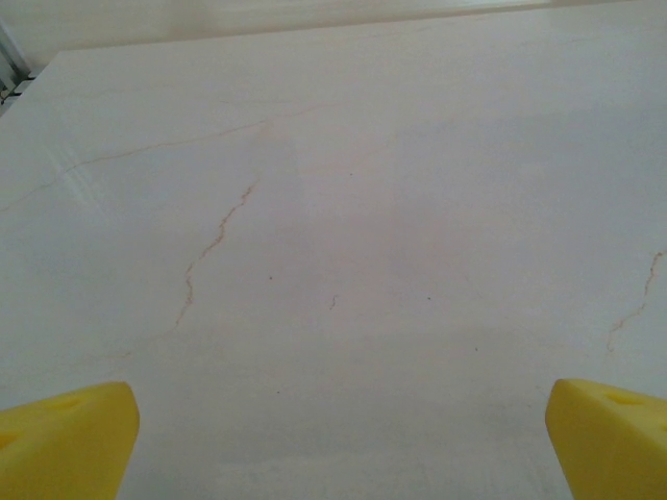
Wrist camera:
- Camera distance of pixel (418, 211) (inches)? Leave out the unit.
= 8.6
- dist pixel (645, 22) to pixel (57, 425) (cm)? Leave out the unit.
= 47.0
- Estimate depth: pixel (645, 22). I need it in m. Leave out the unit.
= 0.344
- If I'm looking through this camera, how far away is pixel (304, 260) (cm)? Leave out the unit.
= 20.1
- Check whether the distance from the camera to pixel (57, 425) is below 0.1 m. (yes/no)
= Yes.
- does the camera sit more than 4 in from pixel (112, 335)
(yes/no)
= Yes.
